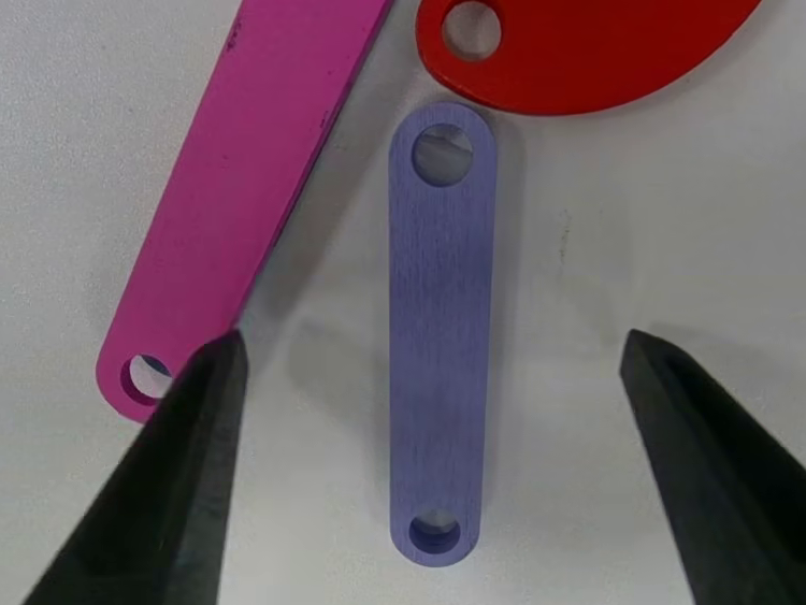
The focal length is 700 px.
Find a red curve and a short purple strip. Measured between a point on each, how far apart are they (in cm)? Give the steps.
Red curve: pixel (588, 42), depth ≈ 10.7 cm
Short purple strip: pixel (436, 333), depth ≈ 12.7 cm
Gap in the image plane ≈ 4.9 cm
Depth gap = 12.7 − 10.7 = 2.0 cm
Straight-line distance = √(gap in the image plane² + depth gap²) = √(4.9² + 2.0²) = 5.3 cm
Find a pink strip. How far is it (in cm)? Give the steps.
Pixel: (233, 193)
Opposite edges: (173, 167), (286, 222)
Size in the image = √((286 − 173)² + (222 − 167)²) = 126 px
Real size ≈ 2.1 cm
Distance = focal length × real size / size in the image = 700 × 2.1 / 126 = 11.7 cm
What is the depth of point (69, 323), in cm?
13.5
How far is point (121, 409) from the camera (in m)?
0.134
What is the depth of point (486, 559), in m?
0.147
